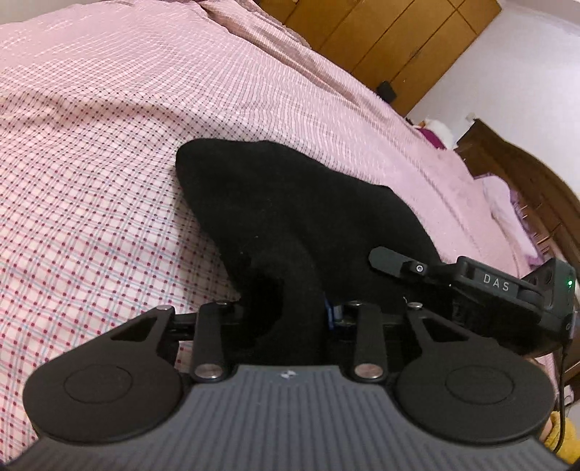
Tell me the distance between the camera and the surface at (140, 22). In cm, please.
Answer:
35.1
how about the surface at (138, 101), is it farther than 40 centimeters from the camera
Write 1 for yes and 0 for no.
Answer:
0
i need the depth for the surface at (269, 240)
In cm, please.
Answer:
14.7
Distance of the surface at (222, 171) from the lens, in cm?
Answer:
17.4
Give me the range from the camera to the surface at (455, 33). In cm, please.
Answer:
194.7
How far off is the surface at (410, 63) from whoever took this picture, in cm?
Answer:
229.8
